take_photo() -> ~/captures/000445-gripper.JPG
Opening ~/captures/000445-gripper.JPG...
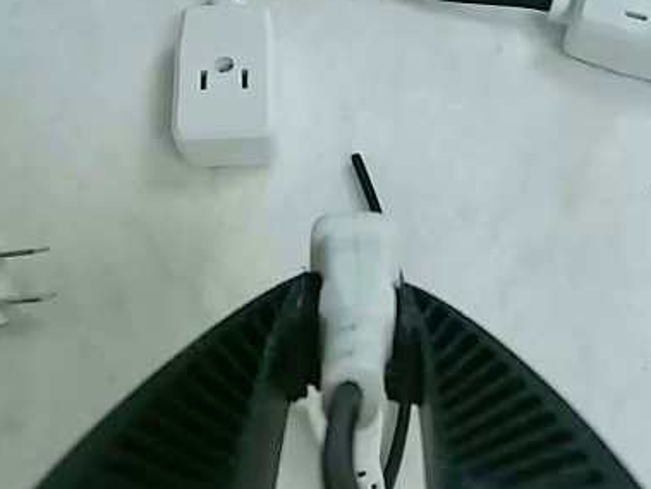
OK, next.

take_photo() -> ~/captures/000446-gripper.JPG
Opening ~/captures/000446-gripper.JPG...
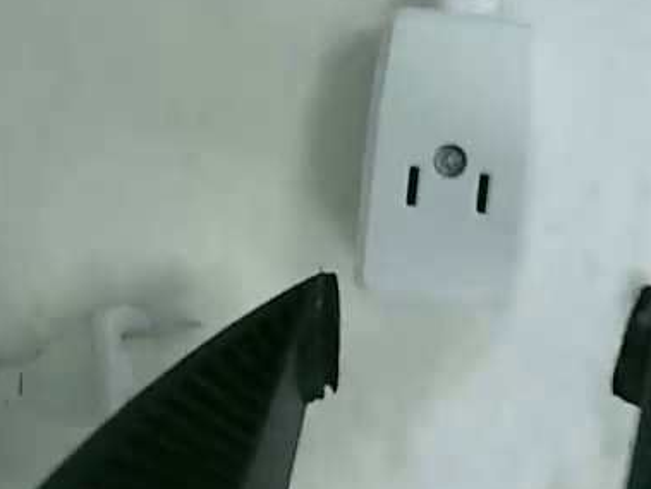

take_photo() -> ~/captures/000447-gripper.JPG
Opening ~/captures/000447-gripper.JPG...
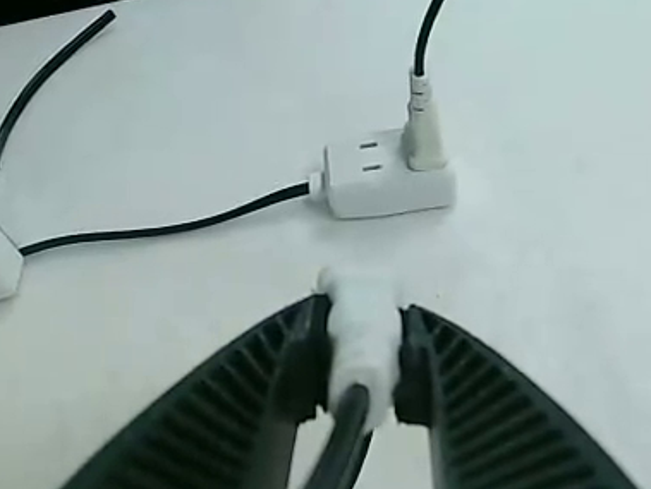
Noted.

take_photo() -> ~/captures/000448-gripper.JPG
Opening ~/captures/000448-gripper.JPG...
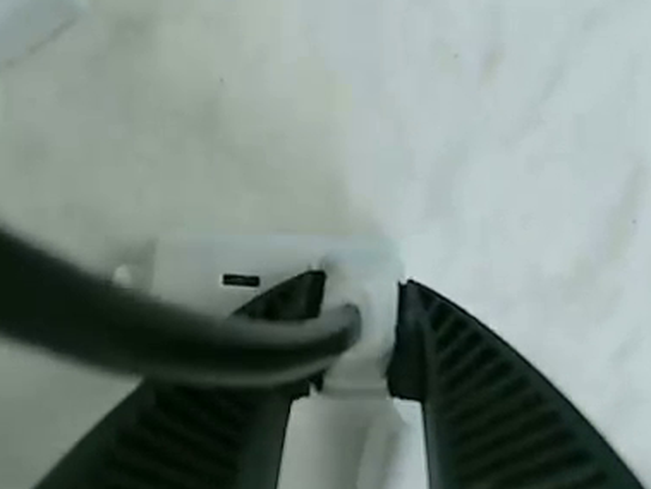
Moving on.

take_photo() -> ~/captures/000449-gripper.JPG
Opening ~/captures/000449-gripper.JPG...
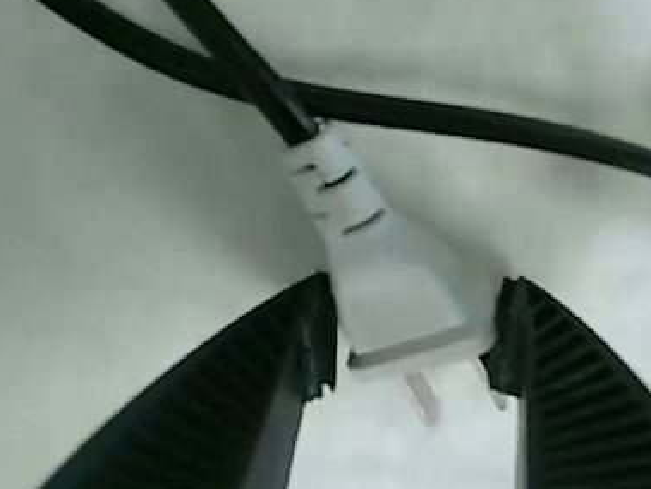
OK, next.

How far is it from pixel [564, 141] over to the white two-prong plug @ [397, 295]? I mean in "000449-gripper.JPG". Roughly 32 mm in a straight line.
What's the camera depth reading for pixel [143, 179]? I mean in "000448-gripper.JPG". That's 165 mm.
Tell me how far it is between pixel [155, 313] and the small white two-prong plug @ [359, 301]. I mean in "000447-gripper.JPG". 177 mm
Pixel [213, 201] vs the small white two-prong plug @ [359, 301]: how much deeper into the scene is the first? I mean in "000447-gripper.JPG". Approximately 188 mm.
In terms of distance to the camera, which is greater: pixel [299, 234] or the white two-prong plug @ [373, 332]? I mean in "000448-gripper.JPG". Farther: pixel [299, 234]
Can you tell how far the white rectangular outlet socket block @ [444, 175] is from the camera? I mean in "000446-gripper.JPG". Maybe 134 mm.
